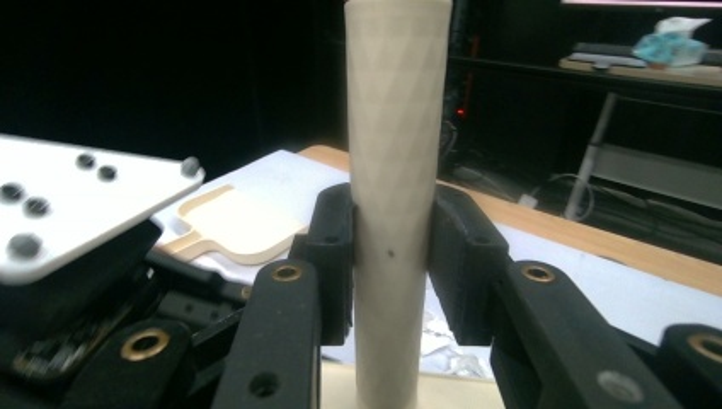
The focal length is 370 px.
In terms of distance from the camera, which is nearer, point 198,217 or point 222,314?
point 222,314

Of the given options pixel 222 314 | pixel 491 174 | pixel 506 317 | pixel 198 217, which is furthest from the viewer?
pixel 491 174

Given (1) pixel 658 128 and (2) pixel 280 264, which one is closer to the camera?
(2) pixel 280 264

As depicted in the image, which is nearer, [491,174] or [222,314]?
[222,314]

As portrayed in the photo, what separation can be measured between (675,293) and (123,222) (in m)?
0.48

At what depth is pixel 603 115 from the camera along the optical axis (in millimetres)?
1416

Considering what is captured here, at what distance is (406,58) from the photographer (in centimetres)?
7.4

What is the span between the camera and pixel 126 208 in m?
0.11

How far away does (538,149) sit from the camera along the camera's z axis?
5.593 feet

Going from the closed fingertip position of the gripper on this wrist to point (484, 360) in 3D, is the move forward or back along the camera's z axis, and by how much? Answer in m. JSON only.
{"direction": "forward", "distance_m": 0.200}

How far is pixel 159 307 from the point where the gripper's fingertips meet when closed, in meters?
0.10

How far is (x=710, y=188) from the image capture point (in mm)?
1327

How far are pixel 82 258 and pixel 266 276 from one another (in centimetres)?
8.8

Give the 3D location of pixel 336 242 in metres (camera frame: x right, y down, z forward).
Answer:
(-0.005, 0.008, 0.077)

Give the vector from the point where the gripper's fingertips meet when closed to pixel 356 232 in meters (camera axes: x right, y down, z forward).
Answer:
(-0.010, 0.001, -0.019)

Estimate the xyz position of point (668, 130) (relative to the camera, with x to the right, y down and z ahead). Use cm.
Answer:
(111.5, -26.7, 132.8)

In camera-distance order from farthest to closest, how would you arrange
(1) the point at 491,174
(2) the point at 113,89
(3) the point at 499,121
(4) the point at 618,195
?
(1) the point at 491,174 → (3) the point at 499,121 → (4) the point at 618,195 → (2) the point at 113,89

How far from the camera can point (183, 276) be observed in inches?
6.10

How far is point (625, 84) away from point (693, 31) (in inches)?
17.04

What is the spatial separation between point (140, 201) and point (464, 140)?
79.12 inches

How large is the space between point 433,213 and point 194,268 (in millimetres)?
114

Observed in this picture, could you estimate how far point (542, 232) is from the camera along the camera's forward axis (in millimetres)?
499

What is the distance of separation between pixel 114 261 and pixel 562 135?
5.834ft

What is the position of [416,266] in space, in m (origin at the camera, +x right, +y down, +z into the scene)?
(0.014, 0.016, 0.094)

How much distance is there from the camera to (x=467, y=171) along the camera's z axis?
6.705 feet

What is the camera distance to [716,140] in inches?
49.56

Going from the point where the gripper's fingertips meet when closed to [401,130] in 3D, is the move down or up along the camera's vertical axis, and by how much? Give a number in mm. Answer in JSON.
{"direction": "up", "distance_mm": 22}
